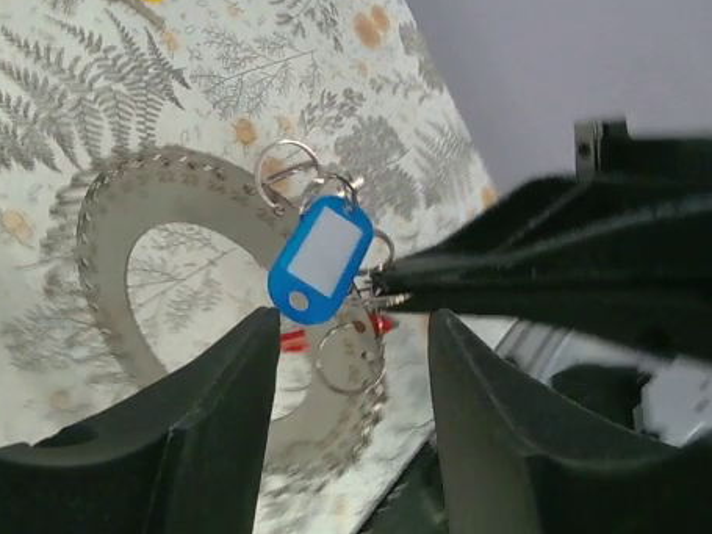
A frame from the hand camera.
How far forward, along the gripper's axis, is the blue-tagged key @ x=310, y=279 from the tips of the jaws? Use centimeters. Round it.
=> about 2 centimeters
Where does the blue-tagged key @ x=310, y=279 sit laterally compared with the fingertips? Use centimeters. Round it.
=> 1 centimeter to the left
